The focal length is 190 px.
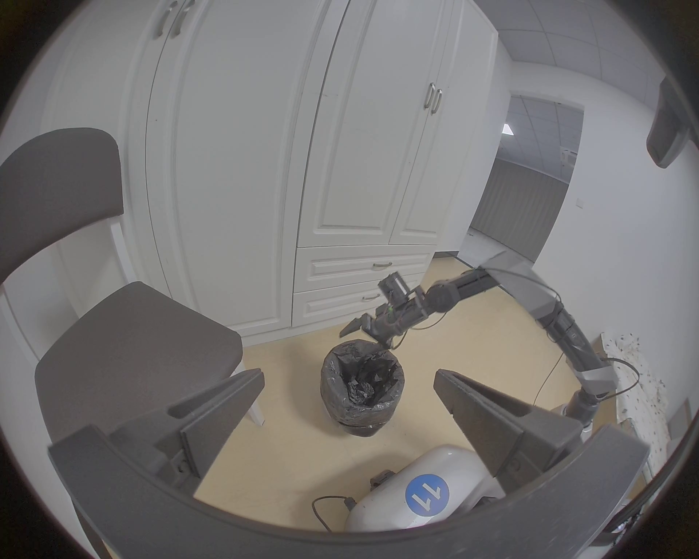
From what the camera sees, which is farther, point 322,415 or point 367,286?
point 367,286

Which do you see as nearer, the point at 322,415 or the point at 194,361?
the point at 194,361

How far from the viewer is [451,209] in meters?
0.886

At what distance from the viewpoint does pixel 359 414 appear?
0.394 metres

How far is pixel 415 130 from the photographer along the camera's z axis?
52.9 cm

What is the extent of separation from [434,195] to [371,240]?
0.384 metres

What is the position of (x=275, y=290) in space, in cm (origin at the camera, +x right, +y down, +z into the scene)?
(-24.9, 3.7, 62.8)

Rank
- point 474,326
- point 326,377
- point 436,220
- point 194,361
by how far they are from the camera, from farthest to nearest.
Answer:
point 474,326 → point 436,220 → point 326,377 → point 194,361

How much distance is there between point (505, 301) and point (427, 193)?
171.2 centimetres

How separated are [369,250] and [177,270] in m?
0.663

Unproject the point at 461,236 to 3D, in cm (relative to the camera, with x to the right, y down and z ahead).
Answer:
(150.8, -58.5, 224.8)

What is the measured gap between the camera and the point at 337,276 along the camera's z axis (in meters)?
0.744

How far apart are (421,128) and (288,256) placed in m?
0.653

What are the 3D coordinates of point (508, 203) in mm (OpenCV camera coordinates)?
(4625, -2195, 4152)

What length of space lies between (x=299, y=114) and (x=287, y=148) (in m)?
0.094

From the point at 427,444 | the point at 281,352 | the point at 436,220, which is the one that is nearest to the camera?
the point at 427,444

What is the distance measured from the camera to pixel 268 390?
59.4 centimetres

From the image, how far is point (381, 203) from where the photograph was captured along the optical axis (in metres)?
0.650

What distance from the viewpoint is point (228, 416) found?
2.32 inches

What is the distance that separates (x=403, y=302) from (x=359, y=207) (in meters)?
0.372

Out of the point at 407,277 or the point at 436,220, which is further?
the point at 407,277

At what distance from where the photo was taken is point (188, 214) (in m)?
0.361

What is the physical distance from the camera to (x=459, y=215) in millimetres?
1961
